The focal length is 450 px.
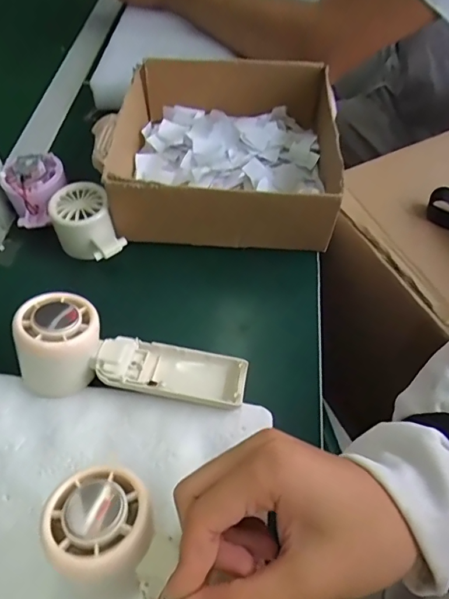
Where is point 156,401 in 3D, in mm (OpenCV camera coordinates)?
(-49, 74, 328)

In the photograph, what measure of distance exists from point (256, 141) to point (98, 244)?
0.192 m

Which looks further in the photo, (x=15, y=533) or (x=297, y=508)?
(x=15, y=533)

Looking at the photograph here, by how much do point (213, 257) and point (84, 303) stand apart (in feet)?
0.486

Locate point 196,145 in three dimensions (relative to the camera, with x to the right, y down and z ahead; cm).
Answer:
(-2.9, -15.5, 45.9)

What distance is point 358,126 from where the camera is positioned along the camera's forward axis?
0.785m

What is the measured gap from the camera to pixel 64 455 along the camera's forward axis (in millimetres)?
312

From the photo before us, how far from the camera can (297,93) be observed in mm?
488

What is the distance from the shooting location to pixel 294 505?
20.7 cm

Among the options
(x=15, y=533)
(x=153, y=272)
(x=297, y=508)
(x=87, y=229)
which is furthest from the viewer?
(x=153, y=272)

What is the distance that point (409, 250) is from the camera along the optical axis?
43.6 centimetres

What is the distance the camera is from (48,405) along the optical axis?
12.96 inches

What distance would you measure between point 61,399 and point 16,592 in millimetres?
119

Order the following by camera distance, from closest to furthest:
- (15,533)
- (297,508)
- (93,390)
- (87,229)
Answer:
1. (297,508)
2. (15,533)
3. (93,390)
4. (87,229)

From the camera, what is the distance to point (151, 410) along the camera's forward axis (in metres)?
0.327

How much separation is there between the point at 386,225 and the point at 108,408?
0.313m

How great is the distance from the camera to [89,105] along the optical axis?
0.526 meters

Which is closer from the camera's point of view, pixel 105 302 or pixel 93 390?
pixel 93 390

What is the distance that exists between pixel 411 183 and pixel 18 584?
589mm

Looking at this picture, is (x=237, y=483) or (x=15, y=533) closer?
(x=237, y=483)

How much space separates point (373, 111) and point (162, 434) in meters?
0.690

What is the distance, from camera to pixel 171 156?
0.461 metres

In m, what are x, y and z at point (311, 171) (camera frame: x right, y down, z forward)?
(0.089, -0.131, 0.465)
